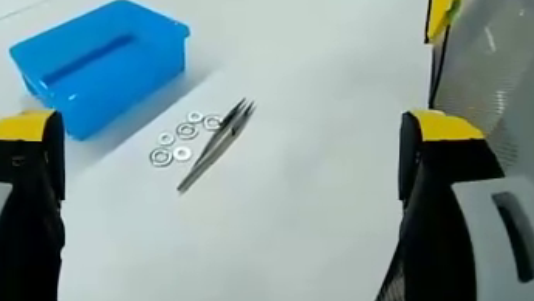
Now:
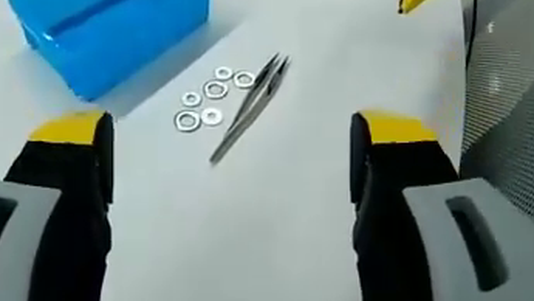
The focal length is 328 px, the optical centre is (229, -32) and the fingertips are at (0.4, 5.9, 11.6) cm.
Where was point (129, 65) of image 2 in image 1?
[113, 110]
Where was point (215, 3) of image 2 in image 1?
[191, 55]
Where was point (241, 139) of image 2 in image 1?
[207, 173]
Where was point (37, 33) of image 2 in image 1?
[35, 82]
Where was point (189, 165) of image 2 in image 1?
[160, 195]
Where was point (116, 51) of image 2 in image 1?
[101, 99]
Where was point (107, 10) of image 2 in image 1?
[96, 60]
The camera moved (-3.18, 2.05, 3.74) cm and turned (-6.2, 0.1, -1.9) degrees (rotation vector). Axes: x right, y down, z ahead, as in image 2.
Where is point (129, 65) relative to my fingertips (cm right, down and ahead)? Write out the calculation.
Same point in image 1: (113, 110)
Lens distortion: too large to triangulate
Estimated depth: about 24.4 cm
Right of the camera: about -8.0 cm
Down from the camera: about 7.7 cm
Offset = (right, down, depth) - fingertips = (-8.0, 7.7, 24.4) - (0.4, 5.9, 11.6) = (-8.4, 1.8, 12.8) cm
Would closing now pinch that exact spot? no
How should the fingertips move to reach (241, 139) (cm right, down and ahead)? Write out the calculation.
Same point in image 1: (207, 173)
Lens distortion: too large to triangulate
Estimated depth: about 20.2 cm
Right of the camera: about 0.8 cm
Down from the camera: about 11.7 cm
Offset = (right, down, depth) - fingertips = (0.8, 11.7, 20.2) - (0.4, 5.9, 11.6) = (0.4, 5.8, 8.6) cm
Would closing now pinch that exact spot? no
